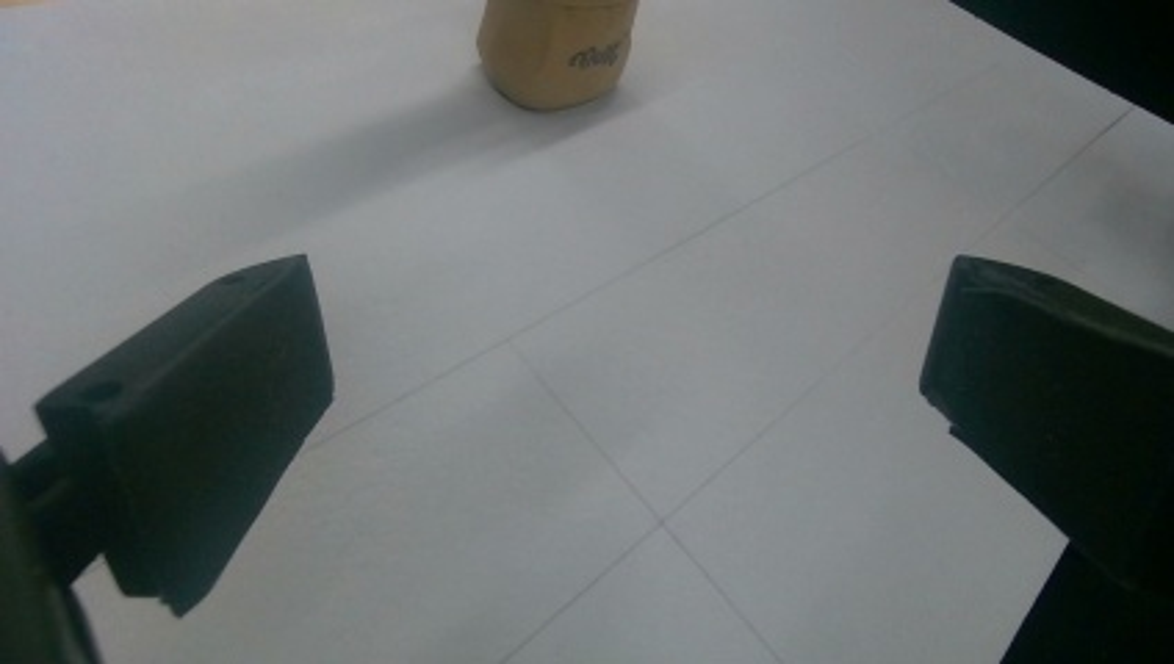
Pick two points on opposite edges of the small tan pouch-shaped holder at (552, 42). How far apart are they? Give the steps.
True size ≈ 7.8 cm
Opposite edges: (483, 55), (627, 55)
Size in the image = 627 - 483 = 144 px
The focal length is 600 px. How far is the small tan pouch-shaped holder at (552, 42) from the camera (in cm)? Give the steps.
Distance = focal length * true size / size in the image = 600 * 7.8 / 144 = 32.5 cm
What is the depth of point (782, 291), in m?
0.290
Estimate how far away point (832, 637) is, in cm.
20.1
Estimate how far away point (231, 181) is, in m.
0.264
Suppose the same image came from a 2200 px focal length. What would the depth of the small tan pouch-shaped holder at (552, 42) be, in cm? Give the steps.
Distance = focal length * true size / size in the image = 2200 * 7.8 / 144 = 119.2 cm
